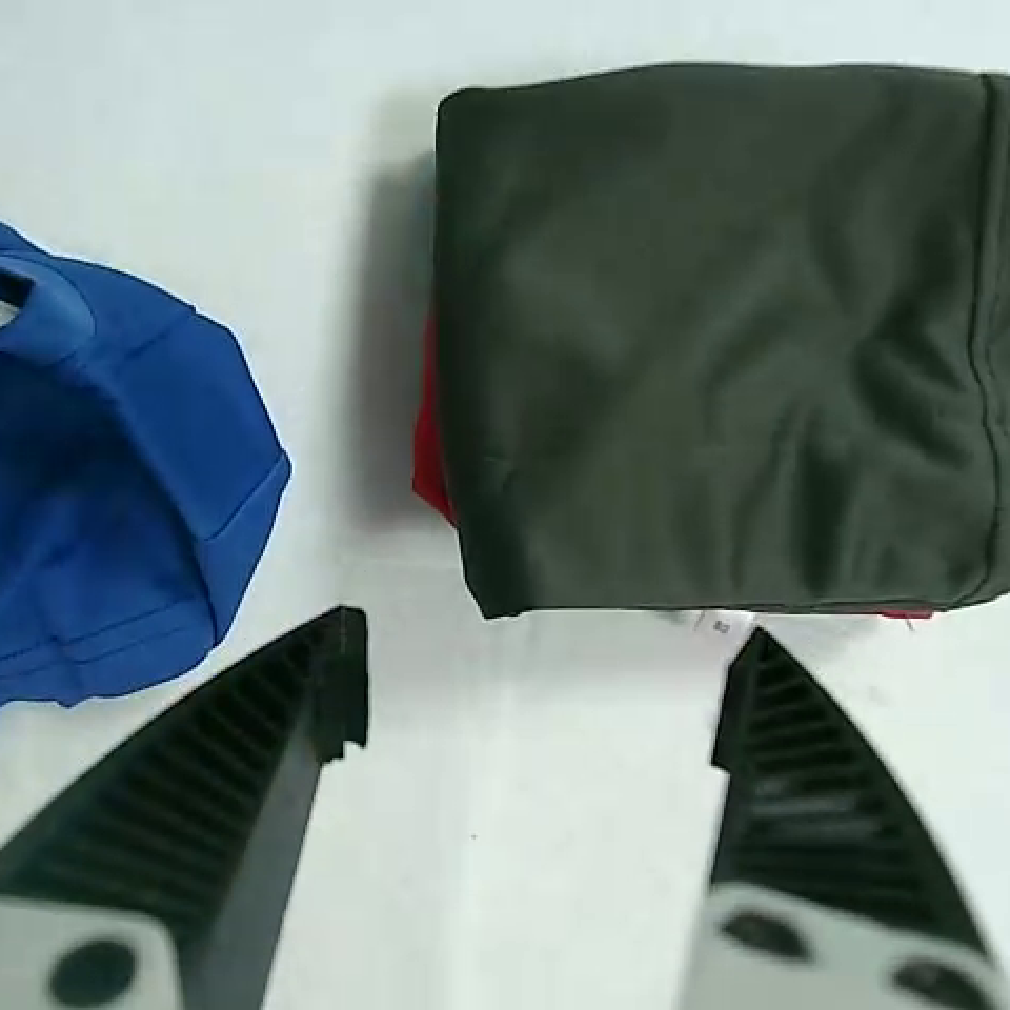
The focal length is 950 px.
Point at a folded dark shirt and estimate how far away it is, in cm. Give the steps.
Pixel: (735, 337)
Opposite edges: (743, 66), (743, 609)
Apparent span = 609 − 66 = 543 px
Actual span ≈ 15.1 cm
Depth = focal length × actual span ÷ apparent span = 950 × 15.1 ÷ 543 = 26.4 cm
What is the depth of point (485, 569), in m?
0.236
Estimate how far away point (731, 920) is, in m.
0.077
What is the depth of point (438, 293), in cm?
26.4
